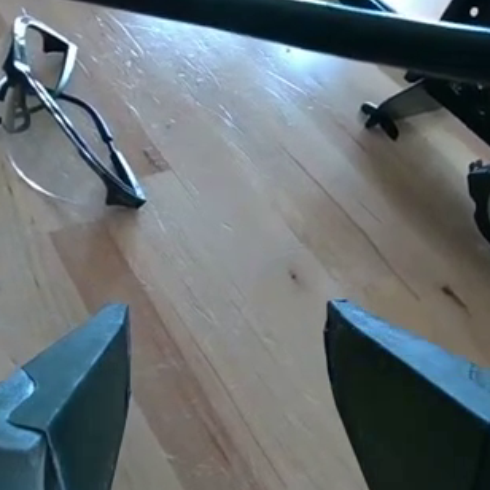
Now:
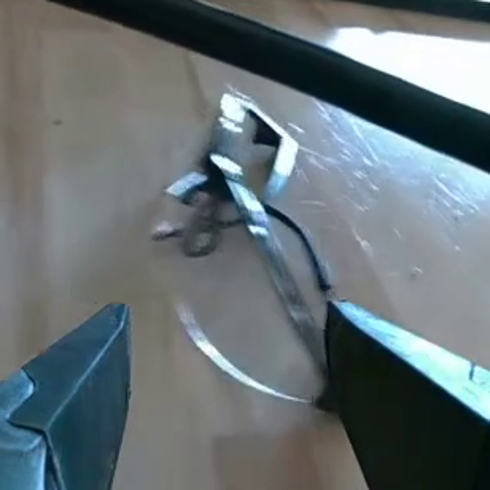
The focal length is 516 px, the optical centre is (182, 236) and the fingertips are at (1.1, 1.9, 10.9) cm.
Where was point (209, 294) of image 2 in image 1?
[31, 154]
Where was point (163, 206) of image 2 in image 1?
out of view
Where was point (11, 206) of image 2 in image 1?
out of view
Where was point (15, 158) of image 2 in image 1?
out of view
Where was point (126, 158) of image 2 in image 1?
out of view
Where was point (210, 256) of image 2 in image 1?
[26, 132]
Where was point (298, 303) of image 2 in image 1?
[88, 149]
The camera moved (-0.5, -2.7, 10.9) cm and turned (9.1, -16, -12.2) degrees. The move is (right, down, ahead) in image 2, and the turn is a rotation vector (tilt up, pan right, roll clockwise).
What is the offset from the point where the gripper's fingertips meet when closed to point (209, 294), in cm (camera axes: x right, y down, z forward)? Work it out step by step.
Match in image 1: (31, 154)
Lens distortion: small
Without the rotation = (31, 154) rotated by (-9.1, 16, 12.2) degrees = (191, 225)
Shift in y = 225 - 294 = -69 px
Pixels from centre = 225 - 236 = -11 px
Depth = (focal length × move down - pixels from centre × move ahead) / shift = (516 × (-2.7) - (-11) × 10.9) / (-69) = (-1393.2 - (-119.9)) / (-69) = -1273.3 / (-69) = 18.5 cm
Right of the camera = (x - centre x) × depth / focal length = (209 - 182) × 18.5 / 516 = 1.0 cm
Down from the camera = (y - centre y) × depth / focal length = (294 - 236) × 18.5 / 516 = 2.1 cm
From the fingertips = (right, down, depth) - fingertips = (1.0, 2.1, 18.5) - (1.1, 1.9, 10.9) = (-0.1, 0.2, 7.6) cm
Between the fingers? no
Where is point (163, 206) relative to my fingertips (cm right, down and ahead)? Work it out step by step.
Match in image 1: out of view, so can't triangulate
Depth by eye ≈ 21.4 cm
Right of the camera = (x - centre x) × depth / focal length = (163 - 182) × 21.4 / 516 = -0.8 cm
Down from the camera = (y - centre y) × depth / focal length = (206 - 236) × 21.4 / 516 = -1.2 cm
From the fingertips = (right, down, depth) - fingertips = (-0.8, -1.2, 21.4) - (1.1, 1.9, 10.9) = (-1.9, -3.1, 10.5) cm
Between the fingers? no
